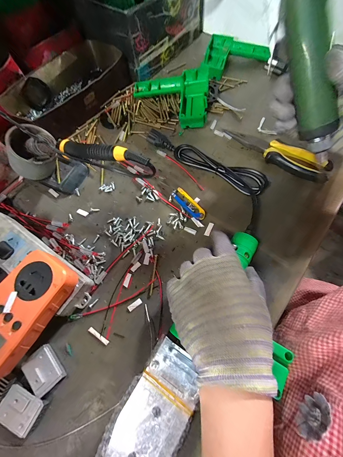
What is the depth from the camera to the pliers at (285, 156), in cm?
35.6
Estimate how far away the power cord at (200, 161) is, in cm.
34.2
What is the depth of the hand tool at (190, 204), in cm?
32.4
